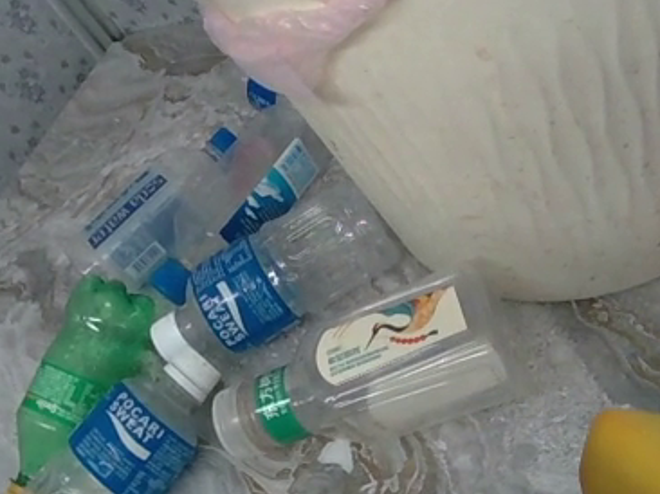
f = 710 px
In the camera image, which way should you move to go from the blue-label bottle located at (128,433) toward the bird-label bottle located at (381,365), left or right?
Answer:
right
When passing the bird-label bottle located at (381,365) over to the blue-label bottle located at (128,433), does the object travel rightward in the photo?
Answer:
no
